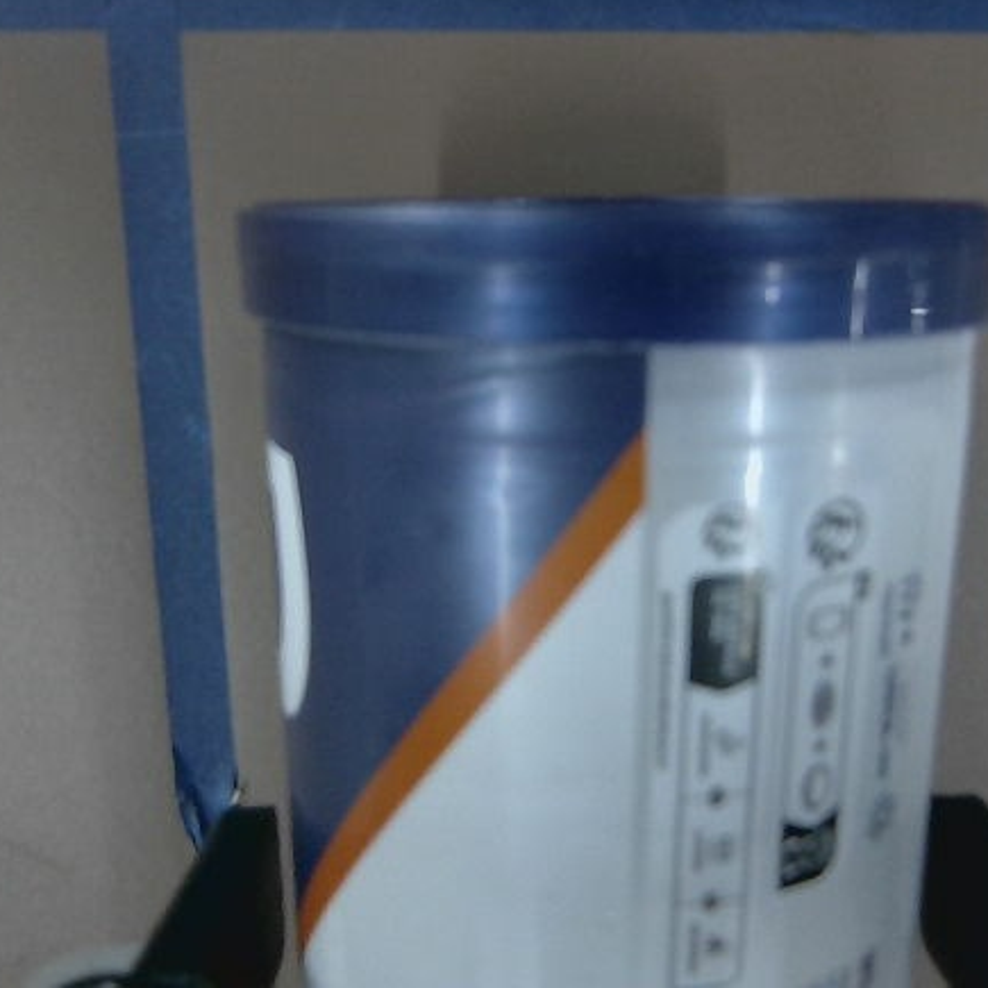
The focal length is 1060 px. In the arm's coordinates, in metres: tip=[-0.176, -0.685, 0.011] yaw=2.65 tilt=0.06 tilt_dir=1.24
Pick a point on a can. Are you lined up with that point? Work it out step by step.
Can: at (693, 578)
Where the gripper would land: (589, 793)
Error right in the image ≈ 0.004 m
Error up in the image ≈ 0.059 m
Image right, in the arm's axes = (cos(yaw), sin(yaw)) = (cos(2.65), sin(2.65)) = (-0.882, 0.472)
Image up, in the arm's axes = (-sin(yaw), cos(yaw)) = (-0.472, -0.882)
Move = error right × image right + error up × image up = 0.004 × (-0.882, 0.472) + 0.059 × (-0.472, -0.882) = (-0.031, -0.050) m
Target = tip + move = (-0.176, -0.685) + (-0.031, -0.050) = (-0.207, -0.735) m
Length of the move = √((-0.031)² + (-0.050)²) = 0.059 m
Lined up (within 0.02 m)? 0.059 ≥ 0.02, so no
